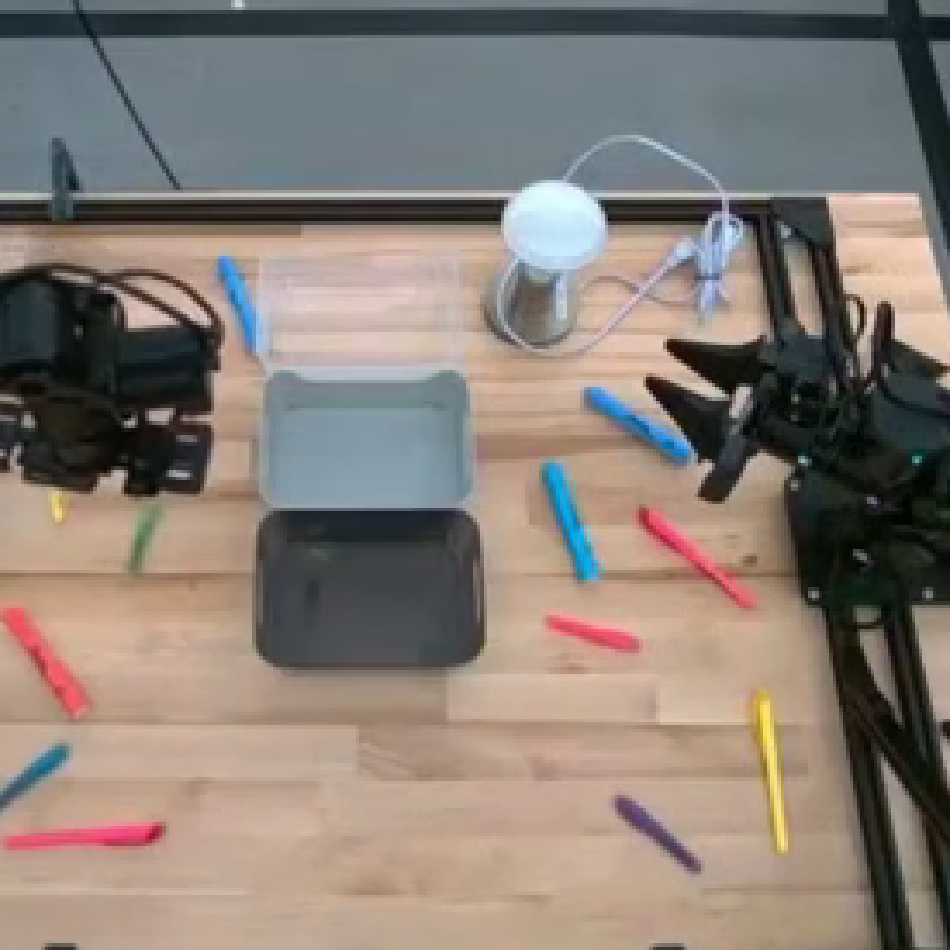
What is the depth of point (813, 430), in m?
0.85
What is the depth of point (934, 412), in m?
0.78
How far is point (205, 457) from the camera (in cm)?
82.5
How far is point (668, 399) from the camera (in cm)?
89.6
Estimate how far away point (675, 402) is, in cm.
89.2
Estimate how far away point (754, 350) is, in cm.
90.0
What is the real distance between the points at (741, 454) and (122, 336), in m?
0.46
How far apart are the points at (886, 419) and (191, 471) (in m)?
0.50
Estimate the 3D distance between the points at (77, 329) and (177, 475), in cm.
16.2
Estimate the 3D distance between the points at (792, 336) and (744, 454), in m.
0.10
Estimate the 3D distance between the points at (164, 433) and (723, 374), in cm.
46.9
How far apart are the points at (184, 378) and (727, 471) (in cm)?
41.0
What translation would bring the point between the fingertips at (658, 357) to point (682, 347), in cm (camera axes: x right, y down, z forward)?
2.3, -0.9, 0.8
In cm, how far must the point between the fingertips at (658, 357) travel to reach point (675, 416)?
5.4
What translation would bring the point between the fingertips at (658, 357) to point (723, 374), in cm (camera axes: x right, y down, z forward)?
5.8, 1.4, 1.0
